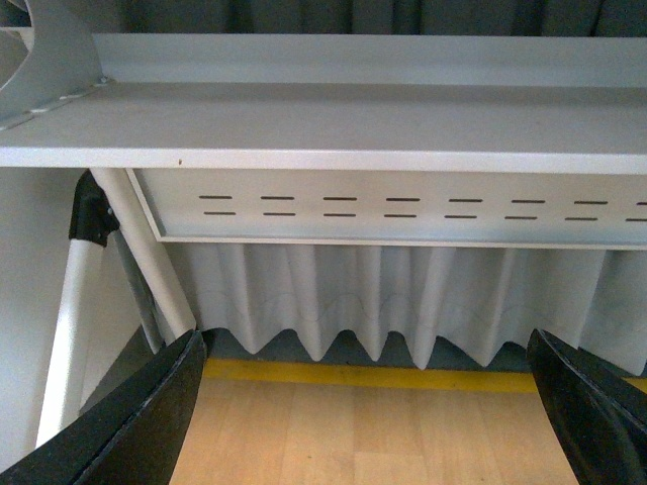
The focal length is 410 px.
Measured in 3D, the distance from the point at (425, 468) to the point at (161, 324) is 52.3 centimeters.
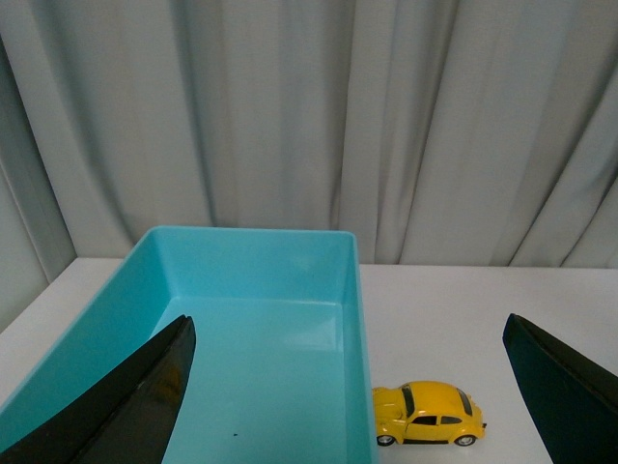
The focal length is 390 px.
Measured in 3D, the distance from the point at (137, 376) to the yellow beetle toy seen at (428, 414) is 30.6 centimeters.
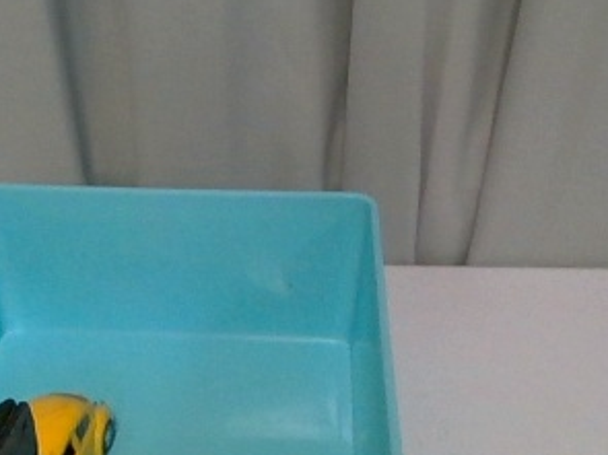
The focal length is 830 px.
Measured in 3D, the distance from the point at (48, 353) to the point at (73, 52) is 18.1 centimeters.
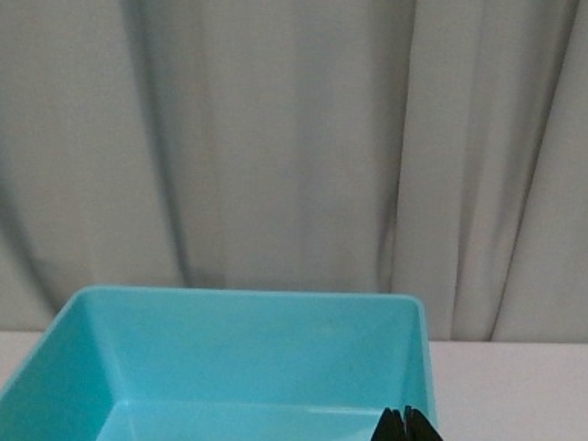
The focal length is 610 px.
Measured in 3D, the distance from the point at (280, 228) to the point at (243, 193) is 4.0 centimeters.
